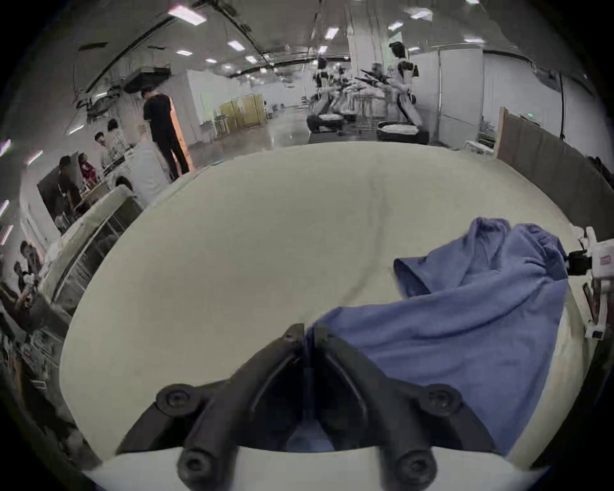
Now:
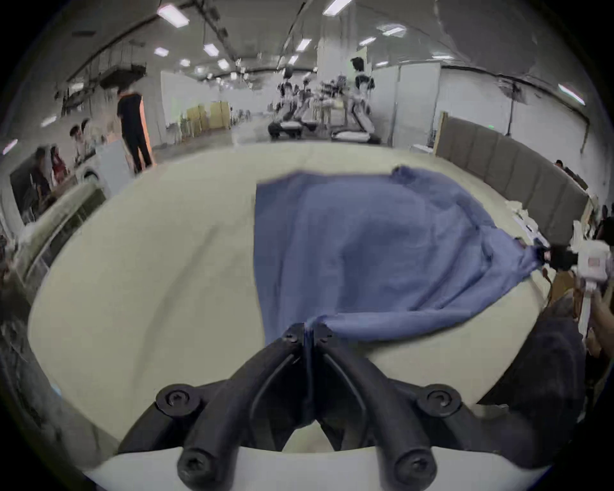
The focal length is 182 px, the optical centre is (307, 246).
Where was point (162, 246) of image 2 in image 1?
[214, 362]
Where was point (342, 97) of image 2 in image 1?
[385, 87]
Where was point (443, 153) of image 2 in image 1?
[505, 157]
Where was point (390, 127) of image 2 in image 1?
[436, 118]
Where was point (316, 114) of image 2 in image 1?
[355, 105]
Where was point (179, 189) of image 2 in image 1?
[220, 227]
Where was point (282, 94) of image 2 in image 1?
[319, 85]
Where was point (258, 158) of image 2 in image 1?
[318, 172]
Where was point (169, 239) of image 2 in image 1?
[223, 349]
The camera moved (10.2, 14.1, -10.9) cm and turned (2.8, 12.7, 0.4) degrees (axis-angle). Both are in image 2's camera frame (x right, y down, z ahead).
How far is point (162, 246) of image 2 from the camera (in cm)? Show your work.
Same point in image 1: (214, 362)
Lens distortion: too large to triangulate
Estimated depth: about 23.9 cm
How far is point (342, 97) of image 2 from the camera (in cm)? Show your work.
Same point in image 1: (385, 87)
Lens distortion: too large to triangulate
Estimated depth: about 191.0 cm
